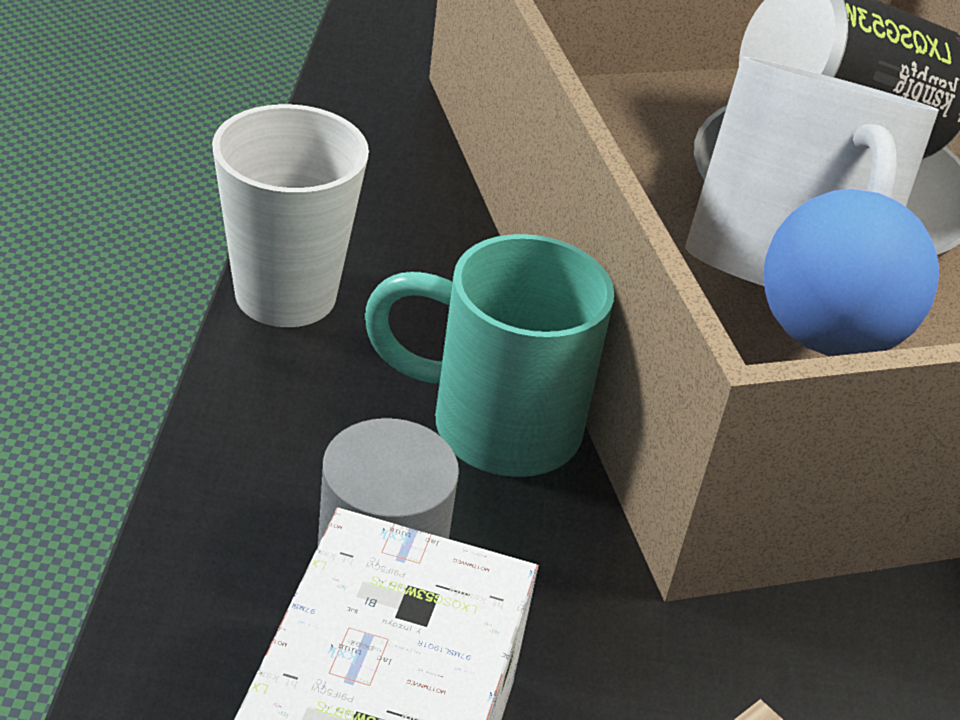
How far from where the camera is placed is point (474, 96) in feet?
2.595

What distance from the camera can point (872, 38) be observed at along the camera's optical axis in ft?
2.400

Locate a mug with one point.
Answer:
(503,369)

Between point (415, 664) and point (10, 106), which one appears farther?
point (10, 106)

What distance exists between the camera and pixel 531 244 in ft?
2.091

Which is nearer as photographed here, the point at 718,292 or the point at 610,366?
the point at 610,366

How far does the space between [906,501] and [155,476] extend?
1.014 ft

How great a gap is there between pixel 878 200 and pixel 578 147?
14.0cm

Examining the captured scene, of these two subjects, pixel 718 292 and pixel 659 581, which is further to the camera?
pixel 718 292

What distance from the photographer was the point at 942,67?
76.1 centimetres

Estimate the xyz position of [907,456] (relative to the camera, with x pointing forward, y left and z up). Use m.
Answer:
(0.576, -0.167, -0.038)

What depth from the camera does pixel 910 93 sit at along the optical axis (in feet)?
2.469

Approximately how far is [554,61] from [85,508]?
45.99 inches

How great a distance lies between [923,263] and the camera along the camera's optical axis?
556mm

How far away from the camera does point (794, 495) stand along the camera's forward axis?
57.3 cm

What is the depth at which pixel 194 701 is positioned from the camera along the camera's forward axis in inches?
21.19

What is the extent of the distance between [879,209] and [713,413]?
103mm

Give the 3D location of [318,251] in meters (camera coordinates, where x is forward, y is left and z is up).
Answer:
(0.665, 0.073, 0.049)
